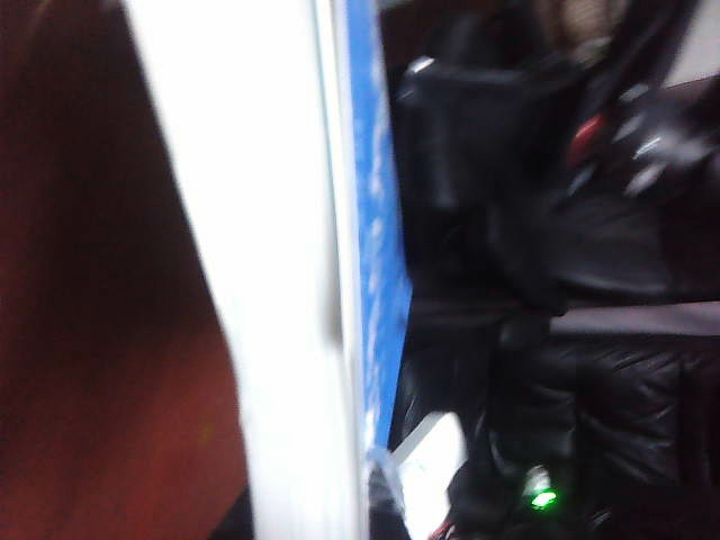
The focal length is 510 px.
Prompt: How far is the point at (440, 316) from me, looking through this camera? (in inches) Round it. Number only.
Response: 53

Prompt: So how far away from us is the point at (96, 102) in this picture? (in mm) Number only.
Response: 236

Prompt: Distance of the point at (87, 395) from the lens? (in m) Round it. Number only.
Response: 0.23

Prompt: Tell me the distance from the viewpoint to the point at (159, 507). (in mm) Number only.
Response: 256

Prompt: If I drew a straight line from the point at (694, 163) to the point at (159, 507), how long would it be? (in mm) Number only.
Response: 319

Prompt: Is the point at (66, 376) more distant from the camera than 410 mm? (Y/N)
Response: N

